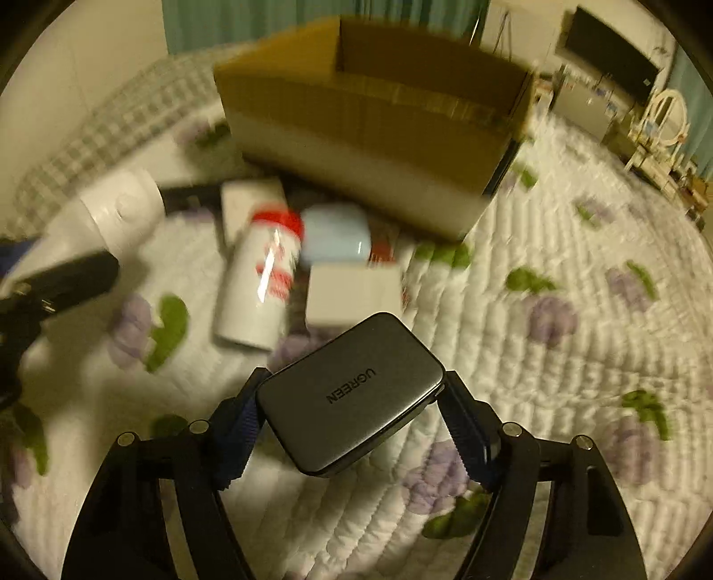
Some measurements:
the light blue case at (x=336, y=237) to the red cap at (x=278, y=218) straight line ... 4.1 cm.
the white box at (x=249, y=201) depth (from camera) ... 17.8 cm.
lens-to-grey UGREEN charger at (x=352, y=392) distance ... 9.4 cm.
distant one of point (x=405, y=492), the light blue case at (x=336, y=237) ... The light blue case at (x=336, y=237).
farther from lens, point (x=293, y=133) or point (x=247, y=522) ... Point (x=293, y=133).
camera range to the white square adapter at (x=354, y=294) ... 15.2 cm.
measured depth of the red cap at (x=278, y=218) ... 14.5 cm.
